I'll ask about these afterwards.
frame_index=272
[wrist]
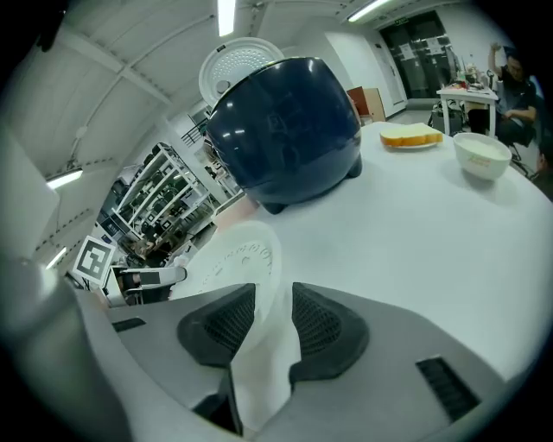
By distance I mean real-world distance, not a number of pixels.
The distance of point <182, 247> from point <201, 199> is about 3.3 feet.
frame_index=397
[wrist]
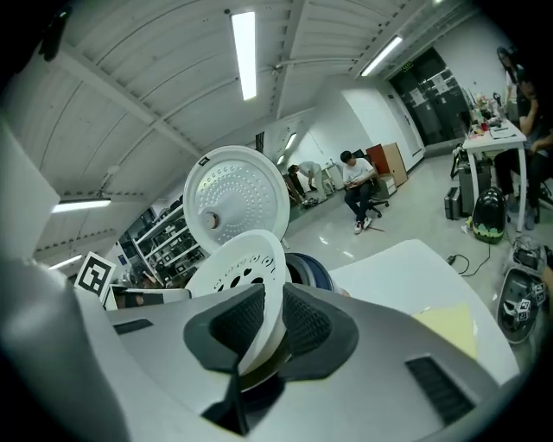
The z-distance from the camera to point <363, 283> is 1.0 feet.
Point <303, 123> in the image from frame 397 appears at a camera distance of 11.5 feet.
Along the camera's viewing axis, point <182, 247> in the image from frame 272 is 7.0 feet out.
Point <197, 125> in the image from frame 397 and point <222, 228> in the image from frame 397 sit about 8.6 feet from each other.
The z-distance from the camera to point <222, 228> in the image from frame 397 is 1.0 feet.
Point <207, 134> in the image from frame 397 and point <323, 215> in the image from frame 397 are 10.5 feet apart.
